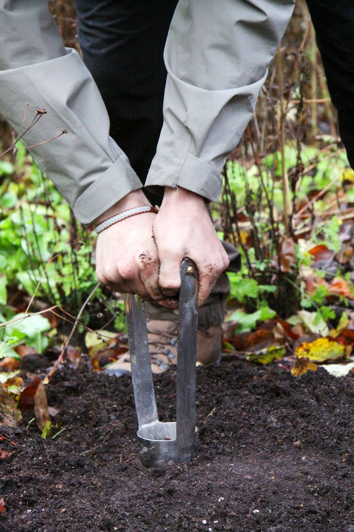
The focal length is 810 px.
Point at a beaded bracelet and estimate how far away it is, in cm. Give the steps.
Position in the image: (124, 216)
Endpoints: (94, 228), (155, 207)
Span in the image = √((155 − 94)² + (228 − 207)²) = 65 px
Actual span ≈ 7.3 cm
Depth = focal length × actual span ÷ span in the image = 810 × 7.3 ÷ 65 = 91.0 cm
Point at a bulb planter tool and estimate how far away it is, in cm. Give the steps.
Position in the image: (150, 425)
Endpoints: (162, 466), (183, 259)
Span in the image = √((183 − 162)² + (466 − 259)²) = 208 px
Actual span ≈ 24.1 cm
Depth = focal length × actual span ÷ span in the image = 810 × 24.1 ÷ 208 = 93.9 cm
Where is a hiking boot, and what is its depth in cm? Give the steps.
Position in the image: (168, 346)
Endpoints: (105, 367), (220, 336)
Span in the image = √((220 − 105)² + (367 − 336)²) = 119 px
Actual span ≈ 18.9 cm
Depth = focal length × actual span ÷ span in the image = 810 × 18.9 ÷ 119 = 128.6 cm
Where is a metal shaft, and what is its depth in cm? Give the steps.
Position in the image: (186, 362)
Endpoints: (184, 460), (188, 260)
Span in the image = √((188 − 184)² + (460 − 260)²) = 200 px
Actual span ≈ 22.6 cm
Depth = focal length × actual span ÷ span in the image = 810 × 22.6 ÷ 200 = 91.5 cm
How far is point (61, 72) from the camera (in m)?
0.918
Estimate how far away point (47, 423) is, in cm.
102.6
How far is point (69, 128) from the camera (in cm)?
91.1
